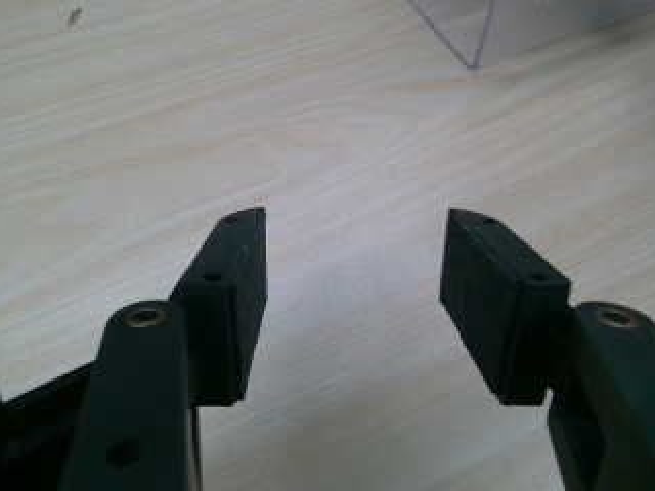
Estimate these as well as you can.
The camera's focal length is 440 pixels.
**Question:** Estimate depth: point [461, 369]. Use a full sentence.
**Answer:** Point [461, 369] has a depth from the camera of 14.4 cm.

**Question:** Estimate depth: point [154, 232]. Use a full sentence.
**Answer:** Point [154, 232] has a depth from the camera of 17.3 cm.

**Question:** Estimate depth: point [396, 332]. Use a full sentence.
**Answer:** Point [396, 332] has a depth from the camera of 15.0 cm.

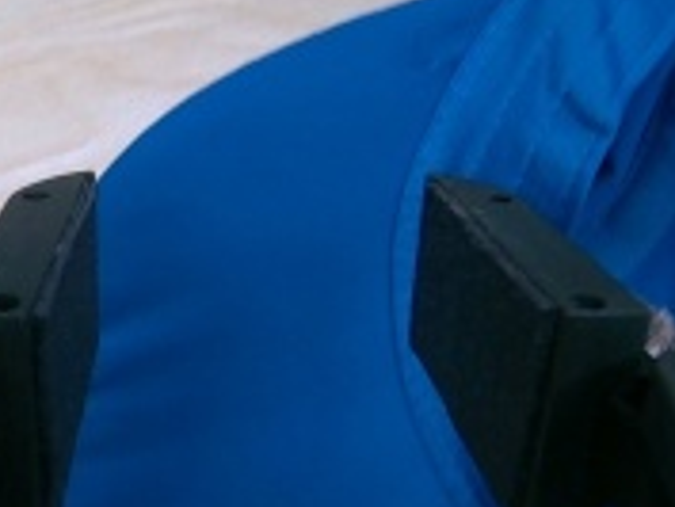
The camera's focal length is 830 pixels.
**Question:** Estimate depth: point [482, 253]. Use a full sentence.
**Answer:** Point [482, 253] has a depth from the camera of 9.1 cm.

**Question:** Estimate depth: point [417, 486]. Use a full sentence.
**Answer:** Point [417, 486] has a depth from the camera of 14.9 cm.

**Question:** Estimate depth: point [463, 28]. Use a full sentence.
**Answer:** Point [463, 28] has a depth from the camera of 15.9 cm.

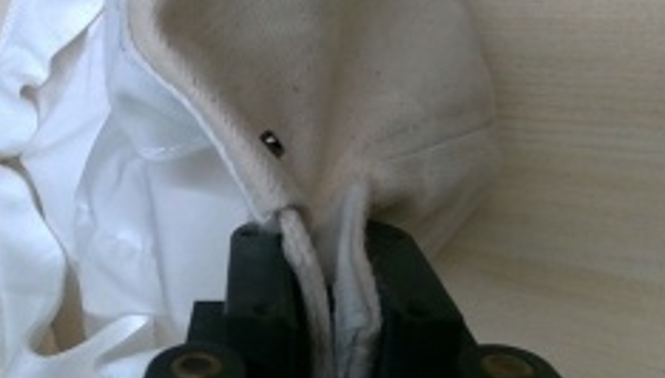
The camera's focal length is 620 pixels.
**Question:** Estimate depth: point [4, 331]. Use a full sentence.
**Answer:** Point [4, 331] has a depth from the camera of 21.5 cm.

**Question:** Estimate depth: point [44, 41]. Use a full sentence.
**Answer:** Point [44, 41] has a depth from the camera of 21.8 cm.

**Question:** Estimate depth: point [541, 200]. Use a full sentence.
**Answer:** Point [541, 200] has a depth from the camera of 17.5 cm.

